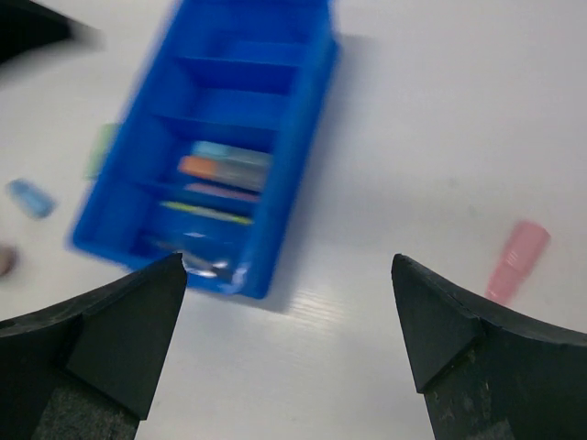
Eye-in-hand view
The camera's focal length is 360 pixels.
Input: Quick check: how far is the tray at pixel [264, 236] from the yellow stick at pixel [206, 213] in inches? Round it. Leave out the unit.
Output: 4
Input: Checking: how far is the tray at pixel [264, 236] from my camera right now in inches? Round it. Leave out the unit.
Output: 13
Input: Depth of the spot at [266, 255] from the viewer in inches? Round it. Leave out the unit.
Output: 14
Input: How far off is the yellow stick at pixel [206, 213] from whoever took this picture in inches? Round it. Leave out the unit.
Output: 16
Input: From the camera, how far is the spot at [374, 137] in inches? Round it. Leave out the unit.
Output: 16
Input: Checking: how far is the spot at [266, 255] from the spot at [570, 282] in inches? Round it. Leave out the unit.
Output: 11
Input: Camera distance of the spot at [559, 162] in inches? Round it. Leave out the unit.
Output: 14
